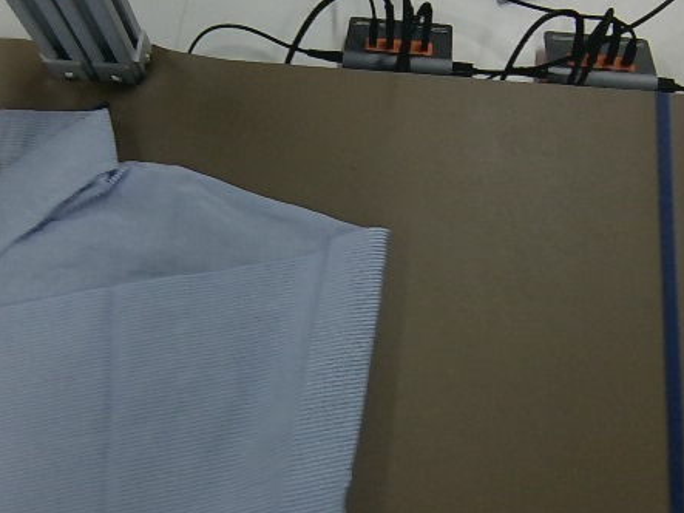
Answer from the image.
Which one is farther, camera-wise: the surface at [488, 122] or the surface at [196, 22]?
Options: the surface at [196, 22] | the surface at [488, 122]
the surface at [196, 22]
Which one is farther, camera-wise: the surface at [360, 108] or the surface at [405, 405]?
Options: the surface at [405, 405] | the surface at [360, 108]
the surface at [360, 108]
distance from camera to the surface at [283, 308]?
Options: 45.8 cm | 14.1 cm | 25.4 cm | 7.8 cm
45.8 cm
what depth is the surface at [680, 141] at
Options: 74.7 cm | 114.0 cm | 49.0 cm
49.0 cm
how far apart the surface at [283, 308] and the surface at [360, 108]
Options: 15.3 cm | 7.4 cm | 1.7 cm | 3.6 cm
15.3 cm
Please tell me the depth of the surface at [297, 295] as seen from the camera.
Options: 135.4 cm | 66.0 cm | 46.1 cm | 94.5 cm
46.1 cm
In the actual world, the surface at [405, 405] is how far from the surface at [680, 141]?
Options: 17.3 cm | 7.2 cm | 11.1 cm | 26.8 cm
26.8 cm
Q: distance between the surface at [488, 122] and the surface at [196, 22]?
Options: 30.7 cm | 110.8 cm | 210.5 cm | 58.3 cm
30.7 cm
